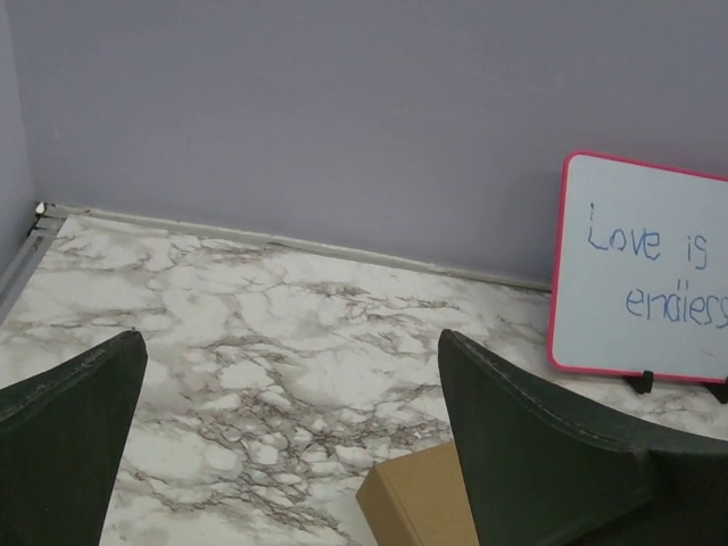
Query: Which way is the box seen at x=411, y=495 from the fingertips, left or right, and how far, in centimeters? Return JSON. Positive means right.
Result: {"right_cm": 9.0}
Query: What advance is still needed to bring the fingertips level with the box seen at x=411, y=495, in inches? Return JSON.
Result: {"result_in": 1.8}
